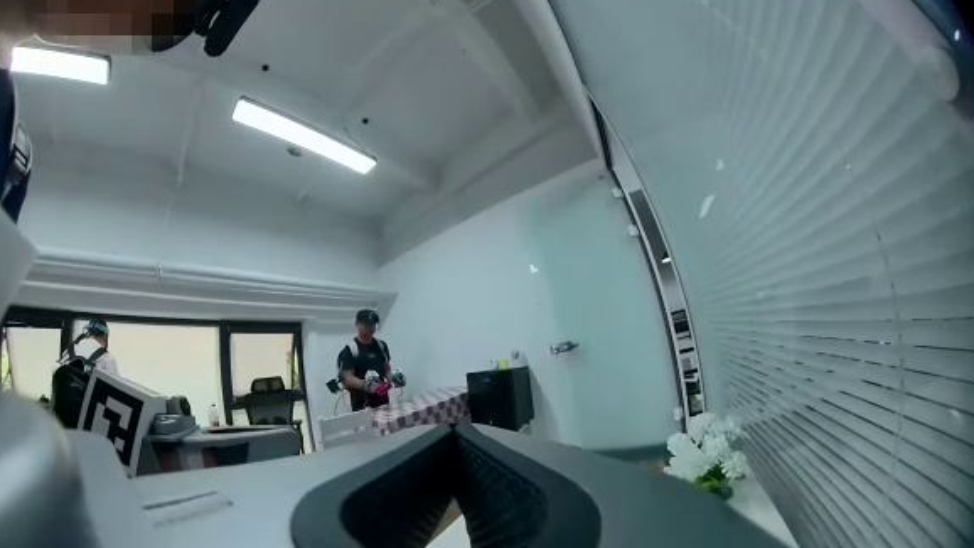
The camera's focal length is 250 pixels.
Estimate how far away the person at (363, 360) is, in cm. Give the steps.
True size ≈ 51.4 cm
Opposite edges: (337, 372), (389, 350)
Size in the image = √((389 - 337)² + (372 - 350)²) = 56 px
Depth = focal length · true size / size in the image = 250 · 51.4 / 56 = 229.5 cm
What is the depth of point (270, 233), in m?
2.547
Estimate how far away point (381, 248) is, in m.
3.731
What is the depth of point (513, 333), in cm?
230.7
